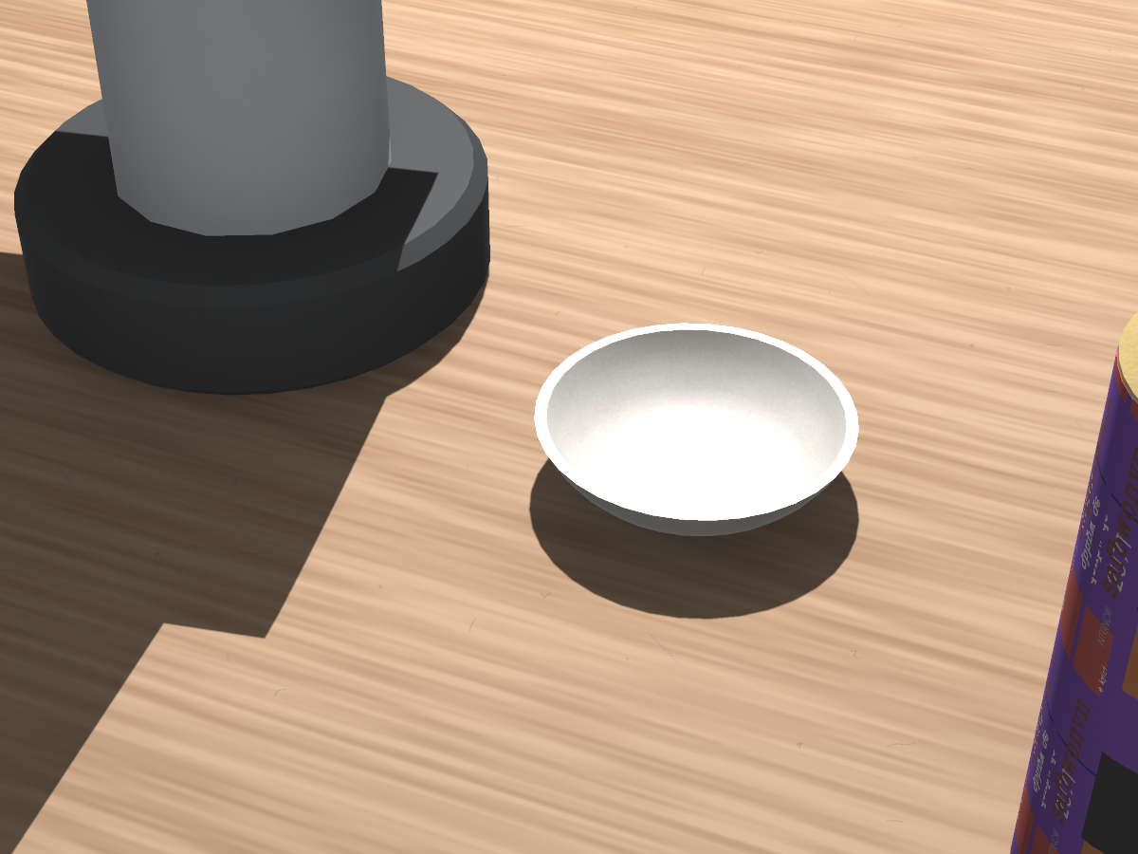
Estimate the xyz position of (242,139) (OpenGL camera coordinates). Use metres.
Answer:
(-0.084, 0.074, -0.502)

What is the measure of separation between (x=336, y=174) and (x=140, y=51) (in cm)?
6.0

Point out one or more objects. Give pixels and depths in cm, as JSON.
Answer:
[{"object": "bowl", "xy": [696, 427], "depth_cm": 50.5}]

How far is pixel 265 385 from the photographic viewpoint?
0.516 meters

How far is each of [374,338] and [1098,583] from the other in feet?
0.799

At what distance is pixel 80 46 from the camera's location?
0.683 metres

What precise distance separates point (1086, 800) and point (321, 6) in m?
0.272

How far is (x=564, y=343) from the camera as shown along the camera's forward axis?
1.775ft

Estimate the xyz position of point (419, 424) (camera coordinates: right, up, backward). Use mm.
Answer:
(-39, 1, -512)

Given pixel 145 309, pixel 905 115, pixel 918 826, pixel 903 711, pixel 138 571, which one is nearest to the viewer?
pixel 918 826

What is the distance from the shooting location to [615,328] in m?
0.547

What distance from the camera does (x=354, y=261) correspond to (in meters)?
0.510

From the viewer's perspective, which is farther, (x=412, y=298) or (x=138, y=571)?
(x=412, y=298)

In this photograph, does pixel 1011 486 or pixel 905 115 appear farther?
pixel 905 115

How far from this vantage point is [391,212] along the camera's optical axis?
529 mm

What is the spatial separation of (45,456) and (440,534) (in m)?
0.108

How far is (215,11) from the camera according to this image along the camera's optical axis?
18.91 inches

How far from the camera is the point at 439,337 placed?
0.544m
